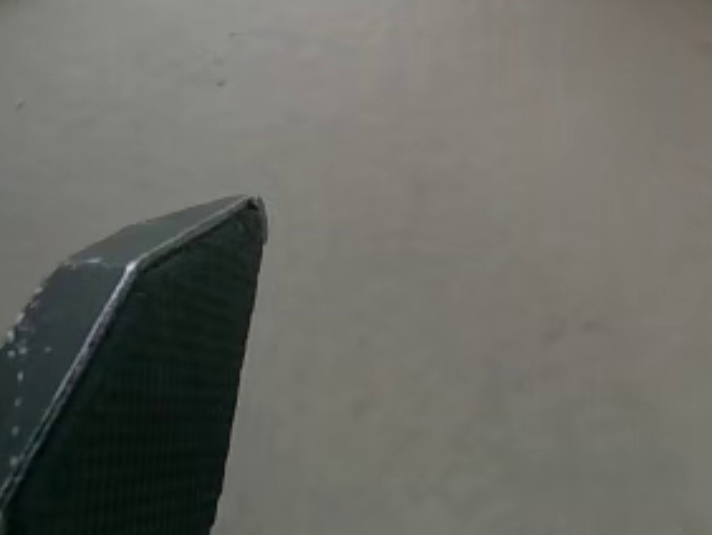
I'm wondering how far point 87,36 is from point 117,177. [centimeters] Answer: 3.0
What distance separates point 122,165 from point 655,291, in centimeters? Answer: 8.6
please estimate depth for point 672,394
[centimeters] Answer: 14.7
Point 506,49 vs point 117,177, which is nearer the lens? Answer: point 117,177
I'm trying to tell which is farther from the camera, point 584,483 or point 87,36. Answer: point 87,36
